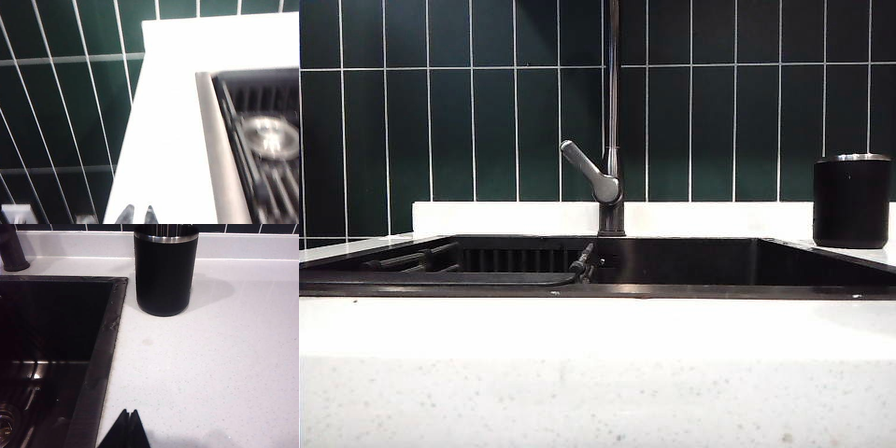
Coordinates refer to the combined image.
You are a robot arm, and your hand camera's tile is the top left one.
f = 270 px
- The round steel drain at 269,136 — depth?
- 350 millimeters
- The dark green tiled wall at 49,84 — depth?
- 605 millimeters
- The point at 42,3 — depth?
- 521 millimeters
